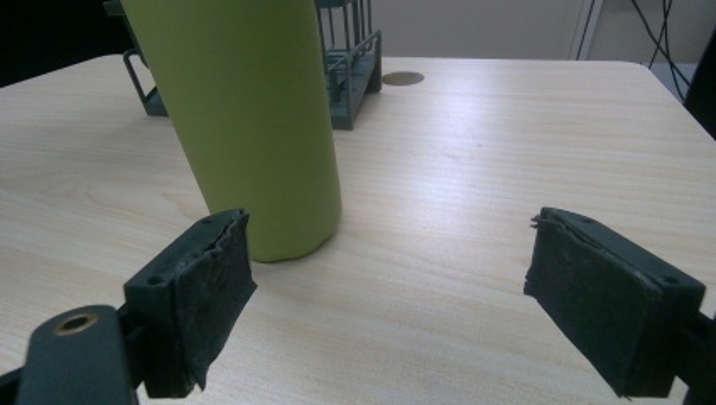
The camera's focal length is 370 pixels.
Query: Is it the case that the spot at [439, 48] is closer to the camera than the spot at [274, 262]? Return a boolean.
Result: False
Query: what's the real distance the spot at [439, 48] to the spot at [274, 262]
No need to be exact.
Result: ~154 cm
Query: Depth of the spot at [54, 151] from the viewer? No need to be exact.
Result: Approximately 33 cm.
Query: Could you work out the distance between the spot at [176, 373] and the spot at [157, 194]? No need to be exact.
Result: Just about 22 cm.
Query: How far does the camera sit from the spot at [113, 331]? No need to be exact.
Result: 6 cm.
